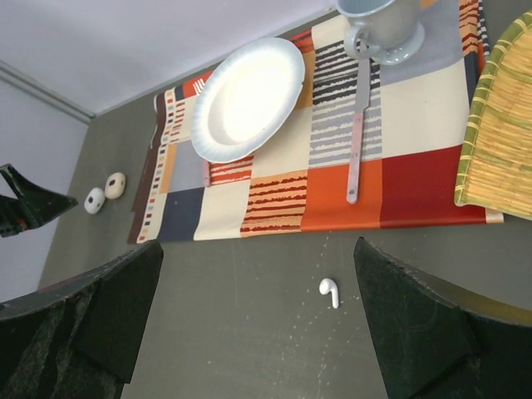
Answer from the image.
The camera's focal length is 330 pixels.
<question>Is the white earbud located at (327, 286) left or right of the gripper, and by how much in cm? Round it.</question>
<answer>7 to the right</answer>
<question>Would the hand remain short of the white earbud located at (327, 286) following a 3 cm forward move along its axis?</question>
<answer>yes</answer>
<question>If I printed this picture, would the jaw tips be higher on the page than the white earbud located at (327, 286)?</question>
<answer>yes</answer>
